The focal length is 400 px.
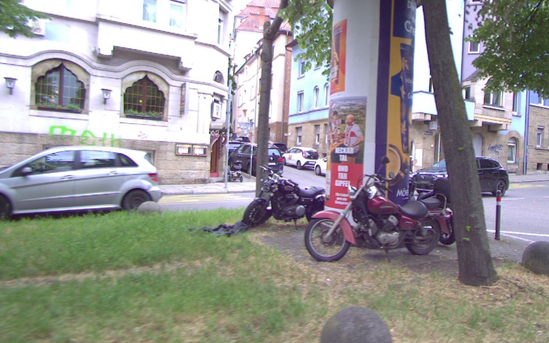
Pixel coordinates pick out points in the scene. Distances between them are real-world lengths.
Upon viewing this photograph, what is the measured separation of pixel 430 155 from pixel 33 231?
2310 centimetres

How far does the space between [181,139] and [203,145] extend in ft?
3.12

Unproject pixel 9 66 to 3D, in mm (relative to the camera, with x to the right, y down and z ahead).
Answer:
(-9395, -3608, 15058)

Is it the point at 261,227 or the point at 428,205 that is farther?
the point at 261,227

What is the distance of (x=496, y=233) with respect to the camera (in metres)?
7.49

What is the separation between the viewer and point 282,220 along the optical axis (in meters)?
7.83

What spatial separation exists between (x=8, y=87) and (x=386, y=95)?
47.4ft

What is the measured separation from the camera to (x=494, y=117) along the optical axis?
2628cm

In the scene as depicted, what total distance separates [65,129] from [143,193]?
7937 mm

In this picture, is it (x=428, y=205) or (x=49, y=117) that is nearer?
(x=428, y=205)

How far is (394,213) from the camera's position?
5374 mm

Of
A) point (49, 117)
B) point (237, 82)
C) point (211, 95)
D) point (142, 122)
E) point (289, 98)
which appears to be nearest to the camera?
point (49, 117)

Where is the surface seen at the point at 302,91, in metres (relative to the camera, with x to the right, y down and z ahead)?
(2.53, -6.82, 35.53)

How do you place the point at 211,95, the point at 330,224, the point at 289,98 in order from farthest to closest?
1. the point at 289,98
2. the point at 211,95
3. the point at 330,224

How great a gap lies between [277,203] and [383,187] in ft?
8.19

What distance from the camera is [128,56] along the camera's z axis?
16.8 m

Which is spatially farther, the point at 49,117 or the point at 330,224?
the point at 49,117

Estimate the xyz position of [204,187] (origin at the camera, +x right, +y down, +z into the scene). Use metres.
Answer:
(-2.69, 0.60, 15.89)

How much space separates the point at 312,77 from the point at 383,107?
28335mm

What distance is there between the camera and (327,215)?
16.7 ft

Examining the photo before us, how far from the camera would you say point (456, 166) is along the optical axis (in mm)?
4240

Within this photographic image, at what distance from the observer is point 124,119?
16861mm

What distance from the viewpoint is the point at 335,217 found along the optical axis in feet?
16.6
